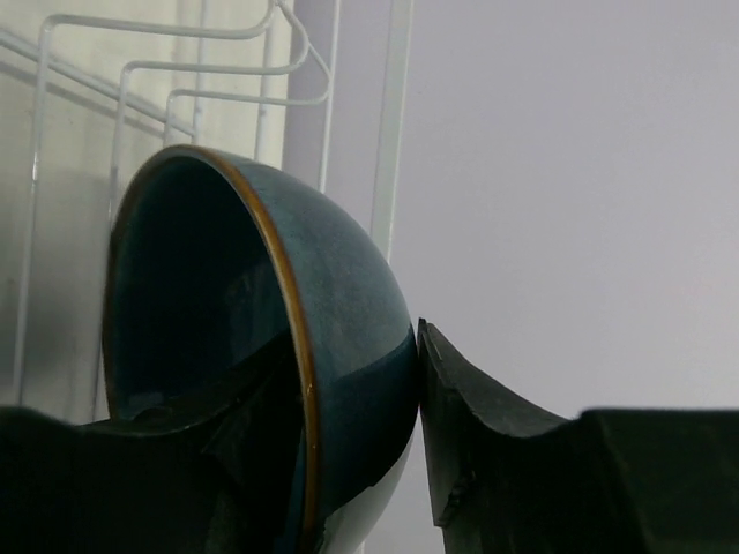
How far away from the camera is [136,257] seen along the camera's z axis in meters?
0.17

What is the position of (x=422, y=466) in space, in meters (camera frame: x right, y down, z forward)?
(0.039, 0.175, 0.412)

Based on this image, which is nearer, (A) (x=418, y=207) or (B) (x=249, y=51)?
(B) (x=249, y=51)

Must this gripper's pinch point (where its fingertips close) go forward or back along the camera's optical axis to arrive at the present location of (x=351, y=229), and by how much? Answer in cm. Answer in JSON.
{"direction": "back", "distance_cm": 2.5}

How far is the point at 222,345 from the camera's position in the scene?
0.611 feet

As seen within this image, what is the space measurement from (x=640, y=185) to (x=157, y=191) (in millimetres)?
357

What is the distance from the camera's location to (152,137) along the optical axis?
214 mm

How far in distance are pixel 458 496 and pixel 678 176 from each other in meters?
0.38

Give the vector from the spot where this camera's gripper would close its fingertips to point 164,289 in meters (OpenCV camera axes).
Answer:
(-0.078, -0.013, 0.026)

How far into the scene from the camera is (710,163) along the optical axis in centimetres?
35.2

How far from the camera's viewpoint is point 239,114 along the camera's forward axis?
292 mm

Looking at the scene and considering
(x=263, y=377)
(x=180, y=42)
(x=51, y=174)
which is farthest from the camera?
(x=180, y=42)

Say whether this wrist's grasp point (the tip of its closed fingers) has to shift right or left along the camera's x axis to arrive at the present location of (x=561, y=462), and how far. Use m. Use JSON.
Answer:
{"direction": "right", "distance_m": 0.022}

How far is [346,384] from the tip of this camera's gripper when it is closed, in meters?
0.06

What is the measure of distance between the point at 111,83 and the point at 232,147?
102mm

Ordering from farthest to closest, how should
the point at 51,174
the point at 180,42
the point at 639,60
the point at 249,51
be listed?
the point at 639,60 > the point at 249,51 > the point at 180,42 > the point at 51,174

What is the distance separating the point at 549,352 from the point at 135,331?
32.3 centimetres

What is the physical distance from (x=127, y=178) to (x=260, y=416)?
15.8 cm

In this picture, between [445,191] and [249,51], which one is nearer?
[249,51]

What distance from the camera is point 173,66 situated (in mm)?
200

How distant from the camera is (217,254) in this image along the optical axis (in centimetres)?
17.7

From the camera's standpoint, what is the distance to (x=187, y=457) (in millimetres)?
56

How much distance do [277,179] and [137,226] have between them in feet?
0.24

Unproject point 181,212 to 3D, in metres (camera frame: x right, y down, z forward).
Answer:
(-0.071, -0.022, 0.162)

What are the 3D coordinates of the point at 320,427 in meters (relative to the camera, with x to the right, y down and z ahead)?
(-0.011, 0.030, 0.088)

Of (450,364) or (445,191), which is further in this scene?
(445,191)

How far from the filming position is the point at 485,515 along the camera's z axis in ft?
0.21
